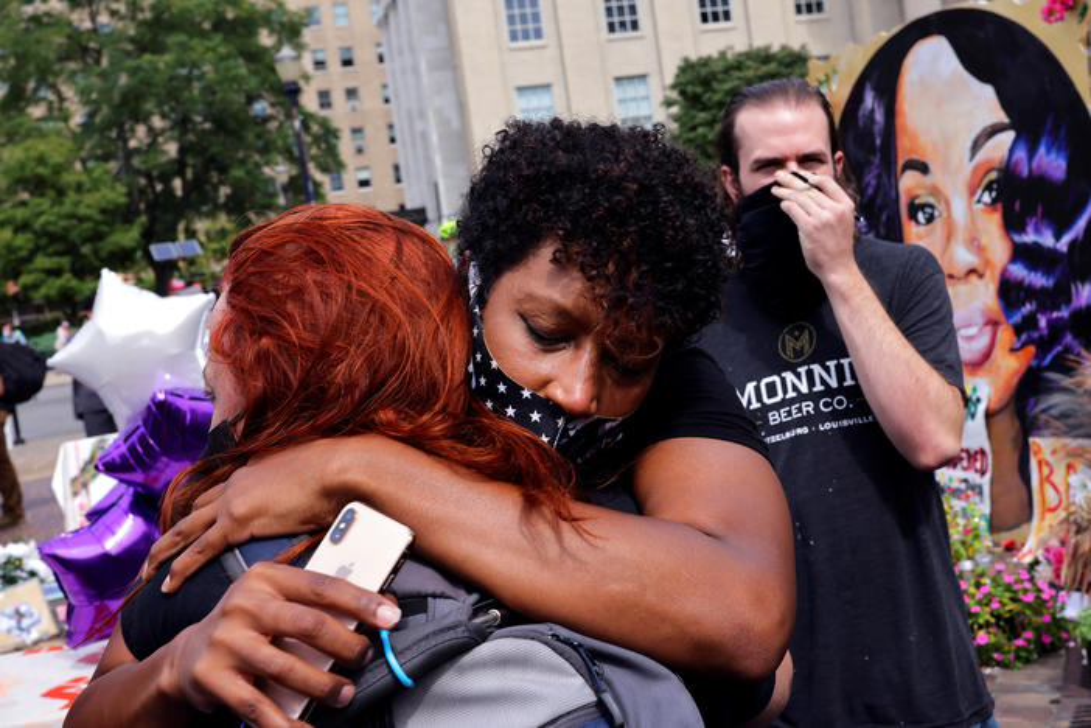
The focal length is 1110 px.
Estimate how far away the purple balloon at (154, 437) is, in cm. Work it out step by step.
Edges: (207, 393), (125, 484)
True span ≈ 29.3 cm
Span in pixels = √((207 - 125)² + (484 - 393)²) = 122 px
Depth = focal length · true span / span in pixels = 1110 · 29.3 / 122 = 266.6 cm
